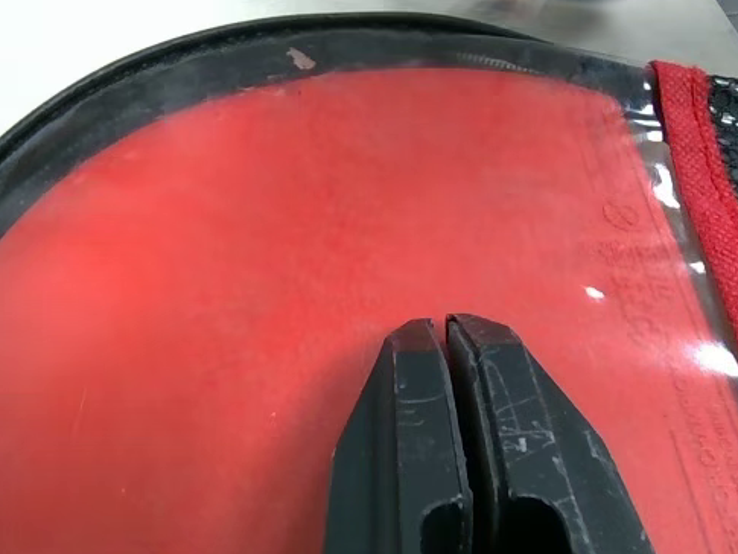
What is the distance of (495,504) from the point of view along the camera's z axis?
6.1 cm

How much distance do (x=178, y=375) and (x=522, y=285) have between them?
6.5 cm

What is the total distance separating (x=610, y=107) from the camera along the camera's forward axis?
140 mm

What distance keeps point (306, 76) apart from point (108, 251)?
2.44 inches

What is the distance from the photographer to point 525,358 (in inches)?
3.10

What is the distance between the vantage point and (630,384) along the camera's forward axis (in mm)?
104

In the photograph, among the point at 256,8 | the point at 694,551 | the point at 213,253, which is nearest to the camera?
the point at 694,551

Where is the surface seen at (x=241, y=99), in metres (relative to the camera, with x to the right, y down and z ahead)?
(-0.030, -0.041, 0.139)

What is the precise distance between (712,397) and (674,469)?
0.016m

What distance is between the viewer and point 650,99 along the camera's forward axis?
5.54 inches

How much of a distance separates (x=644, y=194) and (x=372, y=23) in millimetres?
78

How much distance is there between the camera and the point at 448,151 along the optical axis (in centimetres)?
13.4

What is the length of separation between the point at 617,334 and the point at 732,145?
69mm

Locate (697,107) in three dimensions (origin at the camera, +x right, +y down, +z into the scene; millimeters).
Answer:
(81, -42, 145)

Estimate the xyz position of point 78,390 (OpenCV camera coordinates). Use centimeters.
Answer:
(-4.9, 1.9, 10.2)

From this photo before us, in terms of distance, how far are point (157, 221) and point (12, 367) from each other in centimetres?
3.7

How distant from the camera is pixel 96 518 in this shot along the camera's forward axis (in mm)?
92

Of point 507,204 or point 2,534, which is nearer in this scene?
point 2,534

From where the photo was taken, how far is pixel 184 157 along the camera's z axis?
0.130 m

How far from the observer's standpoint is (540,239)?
0.121 meters

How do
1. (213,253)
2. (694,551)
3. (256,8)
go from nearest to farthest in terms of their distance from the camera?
(694,551), (213,253), (256,8)

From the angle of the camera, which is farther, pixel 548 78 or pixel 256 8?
pixel 256 8

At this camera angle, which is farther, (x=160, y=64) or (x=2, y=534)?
(x=160, y=64)
